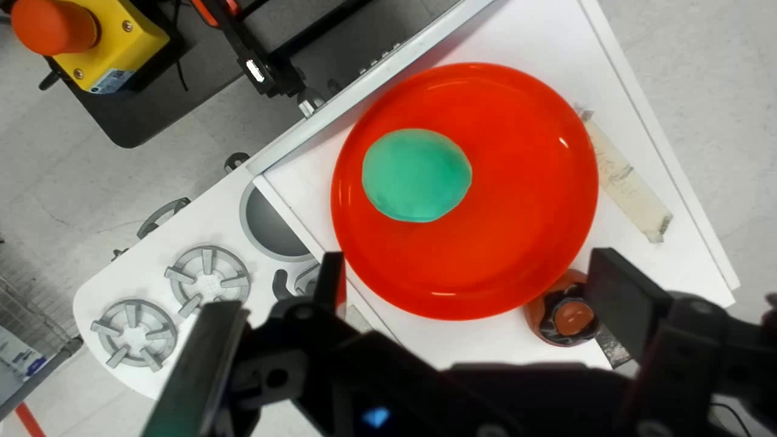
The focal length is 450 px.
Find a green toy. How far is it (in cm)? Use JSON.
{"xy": [416, 175], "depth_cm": 26.1}
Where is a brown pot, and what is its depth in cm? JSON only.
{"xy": [570, 318], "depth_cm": 32.9}
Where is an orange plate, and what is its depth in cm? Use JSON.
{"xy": [515, 243], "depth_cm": 33.1}
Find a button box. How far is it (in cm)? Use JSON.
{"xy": [142, 46], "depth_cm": 34.3}
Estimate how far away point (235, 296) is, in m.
0.755
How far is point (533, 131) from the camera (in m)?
0.303
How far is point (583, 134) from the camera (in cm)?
28.7
